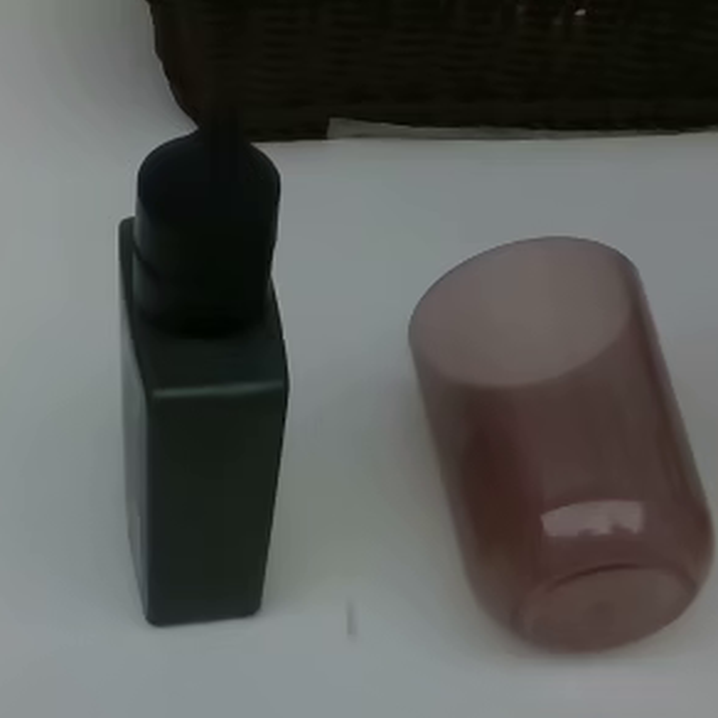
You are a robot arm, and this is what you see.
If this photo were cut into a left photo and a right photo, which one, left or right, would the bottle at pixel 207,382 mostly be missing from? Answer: right
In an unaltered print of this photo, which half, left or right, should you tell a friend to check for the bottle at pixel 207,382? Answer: left
